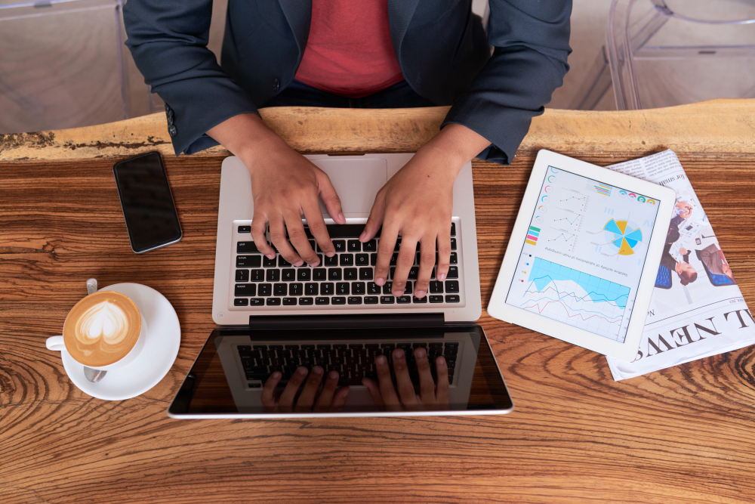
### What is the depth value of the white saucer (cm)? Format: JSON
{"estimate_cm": 52.6}

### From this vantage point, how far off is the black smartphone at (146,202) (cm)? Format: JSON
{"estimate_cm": 59.2}

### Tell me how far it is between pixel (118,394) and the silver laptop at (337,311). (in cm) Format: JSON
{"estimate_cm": 26.5}

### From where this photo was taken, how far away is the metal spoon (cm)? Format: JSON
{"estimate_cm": 51.6}

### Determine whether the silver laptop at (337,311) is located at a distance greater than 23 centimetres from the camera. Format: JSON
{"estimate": true}

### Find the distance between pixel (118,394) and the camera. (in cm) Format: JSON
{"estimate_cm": 51.2}

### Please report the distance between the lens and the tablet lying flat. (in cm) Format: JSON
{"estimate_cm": 56.4}

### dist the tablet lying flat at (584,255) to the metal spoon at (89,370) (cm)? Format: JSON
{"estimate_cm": 60.8}

